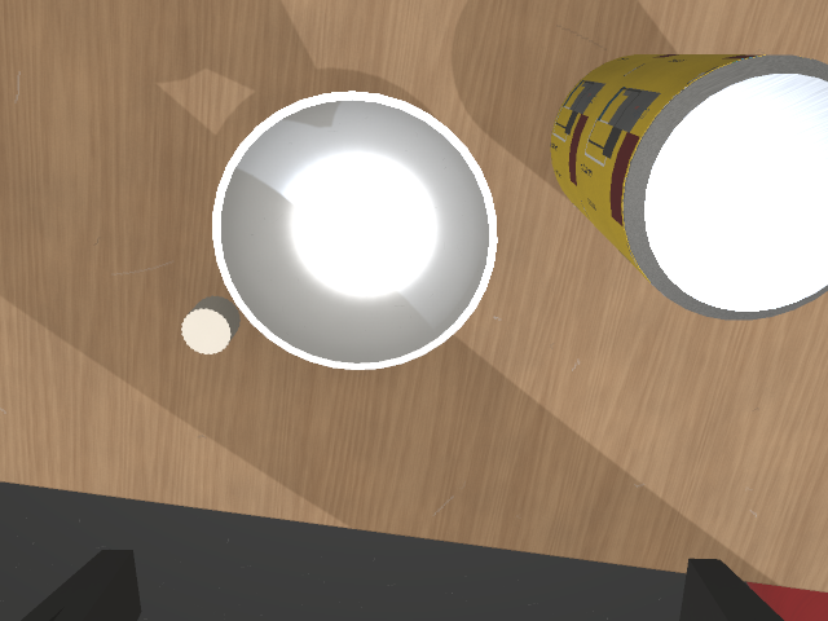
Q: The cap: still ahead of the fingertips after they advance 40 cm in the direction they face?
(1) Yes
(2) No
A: 2
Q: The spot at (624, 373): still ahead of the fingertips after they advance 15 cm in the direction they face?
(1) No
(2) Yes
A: 2
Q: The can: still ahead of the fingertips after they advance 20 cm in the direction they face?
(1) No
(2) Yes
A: 1
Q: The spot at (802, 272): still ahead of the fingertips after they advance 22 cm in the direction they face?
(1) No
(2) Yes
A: 1
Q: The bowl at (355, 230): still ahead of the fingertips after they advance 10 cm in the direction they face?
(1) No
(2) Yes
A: 2
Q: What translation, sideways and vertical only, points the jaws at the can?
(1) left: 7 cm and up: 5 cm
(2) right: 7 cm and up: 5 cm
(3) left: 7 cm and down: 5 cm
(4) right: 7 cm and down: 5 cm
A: 2
